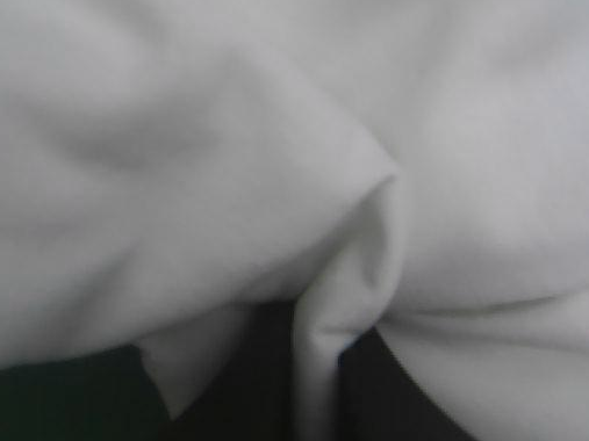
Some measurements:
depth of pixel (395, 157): 117 millimeters
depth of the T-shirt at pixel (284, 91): 114 millimeters
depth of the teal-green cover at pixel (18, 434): 145 millimeters
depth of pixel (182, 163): 118 millimeters
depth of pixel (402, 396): 84 millimeters
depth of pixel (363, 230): 115 millimeters
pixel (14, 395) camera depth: 142 millimeters
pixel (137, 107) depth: 115 millimeters
